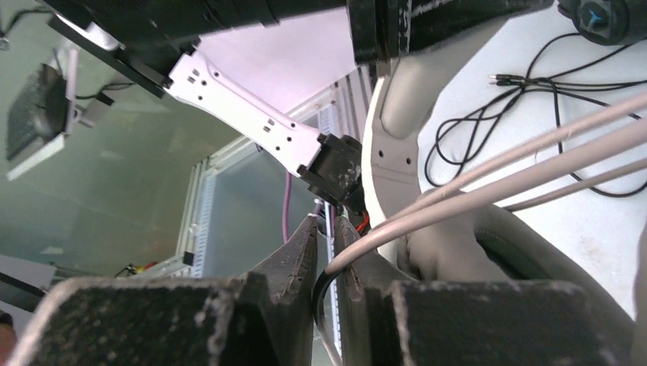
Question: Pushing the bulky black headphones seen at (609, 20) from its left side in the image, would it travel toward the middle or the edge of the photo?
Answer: The edge.

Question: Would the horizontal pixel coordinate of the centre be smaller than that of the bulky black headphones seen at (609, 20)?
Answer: Yes.

